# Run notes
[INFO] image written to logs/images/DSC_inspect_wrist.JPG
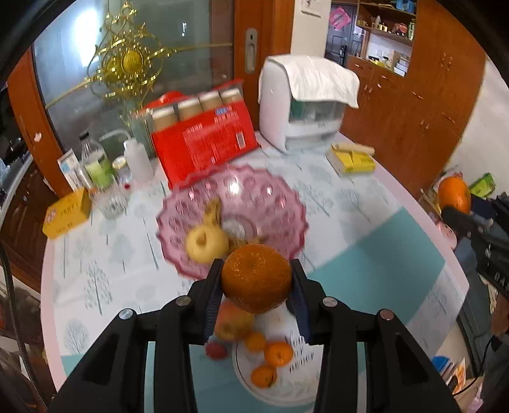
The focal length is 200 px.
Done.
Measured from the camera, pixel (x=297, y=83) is 376 mm away.
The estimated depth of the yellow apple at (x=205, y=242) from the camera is 299 mm.
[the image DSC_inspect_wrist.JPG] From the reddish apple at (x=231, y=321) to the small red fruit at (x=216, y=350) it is 62 mm.
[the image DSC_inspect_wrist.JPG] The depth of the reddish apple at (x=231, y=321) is 240 mm.
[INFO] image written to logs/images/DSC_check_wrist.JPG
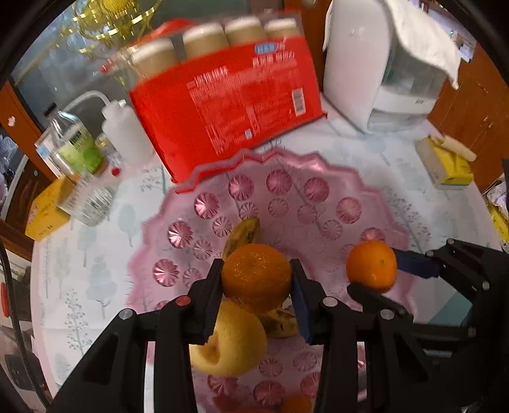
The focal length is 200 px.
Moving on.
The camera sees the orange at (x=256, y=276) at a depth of 95 mm.
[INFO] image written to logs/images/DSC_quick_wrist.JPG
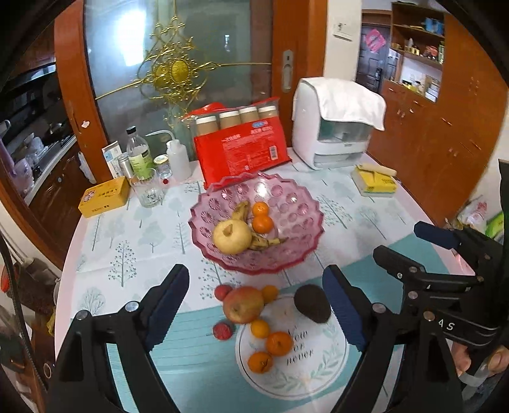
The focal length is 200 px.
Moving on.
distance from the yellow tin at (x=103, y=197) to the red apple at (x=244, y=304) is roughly 527 mm
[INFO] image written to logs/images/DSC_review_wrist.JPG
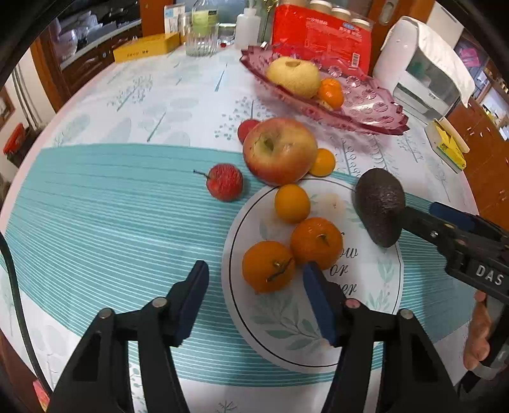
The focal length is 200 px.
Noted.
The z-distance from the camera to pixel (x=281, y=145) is 148 mm.
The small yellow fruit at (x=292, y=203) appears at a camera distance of 161 mm.
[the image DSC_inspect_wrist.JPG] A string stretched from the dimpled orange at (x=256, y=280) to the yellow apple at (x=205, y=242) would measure 218 mm.
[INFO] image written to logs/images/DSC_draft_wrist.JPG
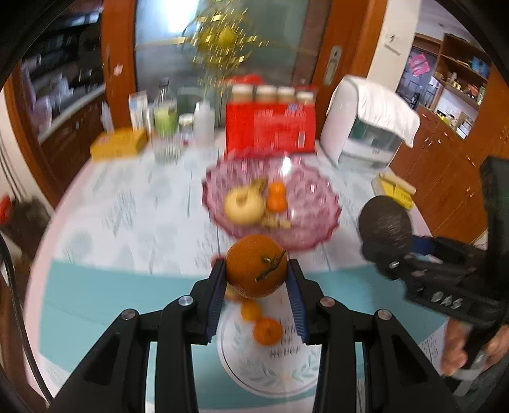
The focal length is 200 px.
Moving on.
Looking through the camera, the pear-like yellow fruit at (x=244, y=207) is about 324 mm away.
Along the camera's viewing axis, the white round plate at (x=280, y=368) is 233 mm out.
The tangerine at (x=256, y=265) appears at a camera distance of 106 mm.
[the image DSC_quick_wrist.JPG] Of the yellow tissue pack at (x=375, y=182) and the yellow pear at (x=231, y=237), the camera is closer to the yellow pear.
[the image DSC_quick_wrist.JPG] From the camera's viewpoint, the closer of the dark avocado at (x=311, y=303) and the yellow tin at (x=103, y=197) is the dark avocado.
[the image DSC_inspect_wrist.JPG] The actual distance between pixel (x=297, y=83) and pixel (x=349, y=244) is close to 391 mm.
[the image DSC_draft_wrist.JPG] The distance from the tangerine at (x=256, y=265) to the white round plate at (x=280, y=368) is 249 mm.
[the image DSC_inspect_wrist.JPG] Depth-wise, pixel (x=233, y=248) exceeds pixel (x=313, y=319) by 274 mm.
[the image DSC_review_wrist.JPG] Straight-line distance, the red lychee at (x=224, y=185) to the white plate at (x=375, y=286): 181 mm.
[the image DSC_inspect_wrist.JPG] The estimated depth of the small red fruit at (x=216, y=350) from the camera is 238 mm.
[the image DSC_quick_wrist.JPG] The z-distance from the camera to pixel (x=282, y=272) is 382 mm.
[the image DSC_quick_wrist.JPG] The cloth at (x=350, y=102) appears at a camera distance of 443 mm.
